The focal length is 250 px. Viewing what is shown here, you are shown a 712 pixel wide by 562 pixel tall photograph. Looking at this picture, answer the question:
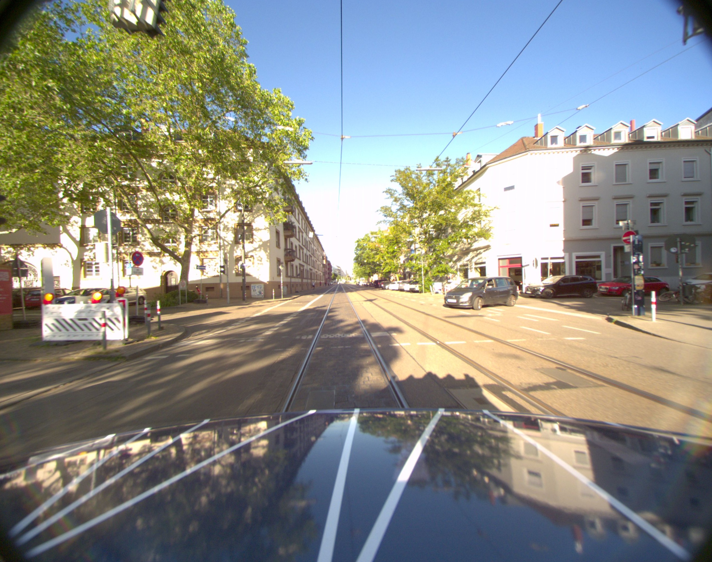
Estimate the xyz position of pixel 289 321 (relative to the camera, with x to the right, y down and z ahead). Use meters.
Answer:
(-2.98, 1.64, 10.88)

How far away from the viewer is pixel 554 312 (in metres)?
11.8

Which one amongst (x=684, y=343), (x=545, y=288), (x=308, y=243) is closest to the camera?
(x=684, y=343)

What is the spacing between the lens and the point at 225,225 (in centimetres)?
2438

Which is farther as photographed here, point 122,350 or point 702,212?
point 702,212

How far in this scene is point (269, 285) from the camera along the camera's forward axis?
81.0ft

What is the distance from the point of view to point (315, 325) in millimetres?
9687

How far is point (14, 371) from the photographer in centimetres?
517

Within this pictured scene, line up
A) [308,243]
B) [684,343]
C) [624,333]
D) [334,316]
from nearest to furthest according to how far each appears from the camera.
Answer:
1. [684,343]
2. [624,333]
3. [334,316]
4. [308,243]

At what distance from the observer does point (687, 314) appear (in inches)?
366

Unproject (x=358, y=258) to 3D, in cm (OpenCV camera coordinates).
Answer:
(12, -592, 5764)

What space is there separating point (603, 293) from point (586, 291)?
253 centimetres

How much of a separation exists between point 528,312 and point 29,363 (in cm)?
1661

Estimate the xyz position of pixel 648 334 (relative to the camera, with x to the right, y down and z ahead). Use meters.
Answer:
(8.10, 1.40, 6.95)

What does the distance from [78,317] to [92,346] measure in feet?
2.68

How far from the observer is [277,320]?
1129 cm

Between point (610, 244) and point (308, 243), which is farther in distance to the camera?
point (308, 243)

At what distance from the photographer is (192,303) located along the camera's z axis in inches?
772

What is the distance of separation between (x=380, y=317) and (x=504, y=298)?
21.8 feet

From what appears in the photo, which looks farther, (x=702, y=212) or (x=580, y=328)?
(x=702, y=212)

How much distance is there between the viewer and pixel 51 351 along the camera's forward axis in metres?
6.36

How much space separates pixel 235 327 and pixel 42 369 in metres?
4.92

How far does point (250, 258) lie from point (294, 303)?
8.12m
